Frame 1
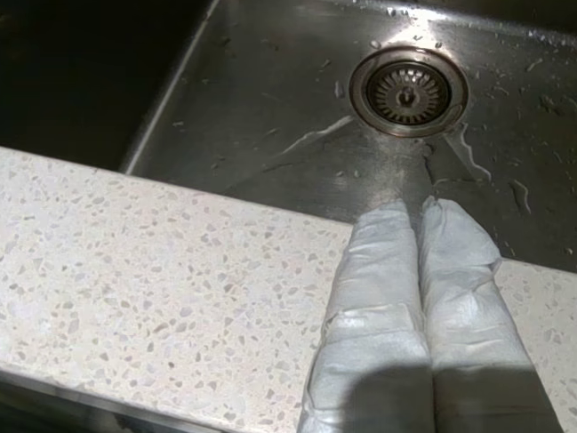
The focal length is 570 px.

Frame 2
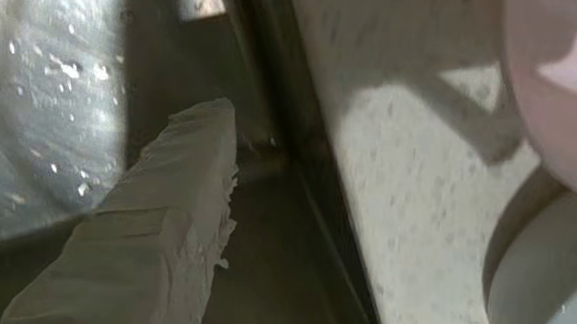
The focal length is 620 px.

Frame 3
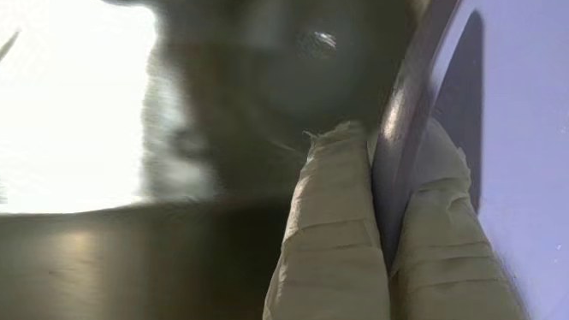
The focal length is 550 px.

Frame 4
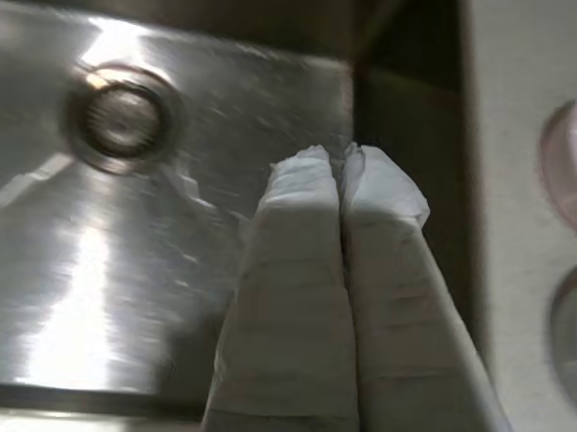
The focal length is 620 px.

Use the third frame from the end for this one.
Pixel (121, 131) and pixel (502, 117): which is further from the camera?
pixel (121, 131)
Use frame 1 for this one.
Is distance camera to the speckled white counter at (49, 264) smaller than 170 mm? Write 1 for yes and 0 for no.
0
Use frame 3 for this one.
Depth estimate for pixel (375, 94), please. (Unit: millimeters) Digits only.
381
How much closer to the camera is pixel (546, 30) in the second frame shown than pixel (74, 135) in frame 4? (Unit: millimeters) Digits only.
421
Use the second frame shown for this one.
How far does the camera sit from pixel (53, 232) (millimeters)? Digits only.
411
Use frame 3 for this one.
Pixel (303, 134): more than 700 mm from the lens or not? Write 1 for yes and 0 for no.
0
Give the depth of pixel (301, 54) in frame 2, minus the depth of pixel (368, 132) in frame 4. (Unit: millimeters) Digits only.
-449
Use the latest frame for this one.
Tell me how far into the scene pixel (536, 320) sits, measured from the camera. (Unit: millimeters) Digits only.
399
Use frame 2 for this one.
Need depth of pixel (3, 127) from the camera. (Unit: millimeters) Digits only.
387
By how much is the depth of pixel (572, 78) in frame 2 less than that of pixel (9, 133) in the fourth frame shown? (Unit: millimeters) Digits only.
400
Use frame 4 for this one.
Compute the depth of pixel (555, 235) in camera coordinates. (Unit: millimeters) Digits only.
425
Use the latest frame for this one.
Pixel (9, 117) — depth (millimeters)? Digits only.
585
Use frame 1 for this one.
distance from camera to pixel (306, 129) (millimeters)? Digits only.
575
